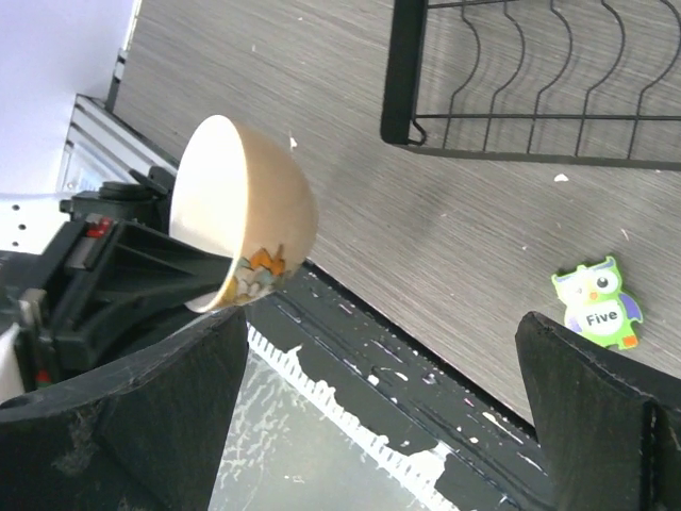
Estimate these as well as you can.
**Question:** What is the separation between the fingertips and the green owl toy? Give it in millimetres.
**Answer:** 253 mm.

